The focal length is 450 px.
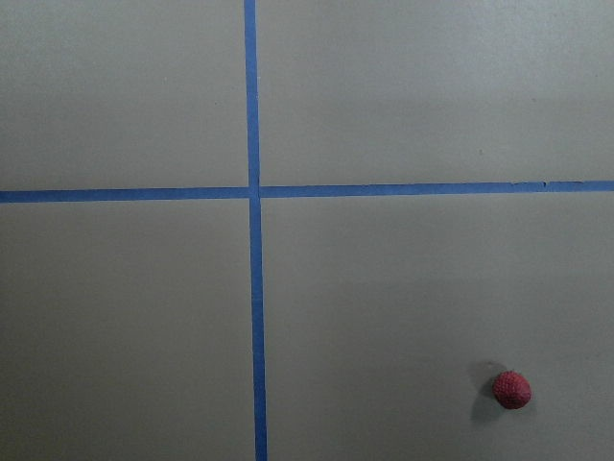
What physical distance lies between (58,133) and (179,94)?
0.352 feet

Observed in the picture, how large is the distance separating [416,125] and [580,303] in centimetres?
22.2

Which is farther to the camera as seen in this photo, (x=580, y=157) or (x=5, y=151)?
(x=580, y=157)

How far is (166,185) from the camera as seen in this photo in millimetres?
381

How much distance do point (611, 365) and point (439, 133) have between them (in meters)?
0.27

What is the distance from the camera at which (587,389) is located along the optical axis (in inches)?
15.94

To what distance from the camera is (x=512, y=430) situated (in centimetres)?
39.8

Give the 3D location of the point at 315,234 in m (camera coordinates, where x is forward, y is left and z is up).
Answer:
(0.389, -0.007, -0.001)

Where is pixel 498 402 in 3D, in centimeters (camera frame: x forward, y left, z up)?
(39.7, -17.0, -15.1)

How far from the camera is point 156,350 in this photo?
376 millimetres

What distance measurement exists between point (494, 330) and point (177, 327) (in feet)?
0.92

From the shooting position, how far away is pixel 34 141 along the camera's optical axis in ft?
1.23

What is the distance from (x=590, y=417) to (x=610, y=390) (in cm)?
3.1

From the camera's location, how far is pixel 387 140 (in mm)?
398

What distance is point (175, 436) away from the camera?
0.38 meters

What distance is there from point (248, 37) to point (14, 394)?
1.180ft

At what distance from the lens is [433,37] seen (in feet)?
1.33

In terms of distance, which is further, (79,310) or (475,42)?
(475,42)

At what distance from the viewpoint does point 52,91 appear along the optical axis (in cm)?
37.8

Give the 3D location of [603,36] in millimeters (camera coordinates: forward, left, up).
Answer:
(418, -280, 186)
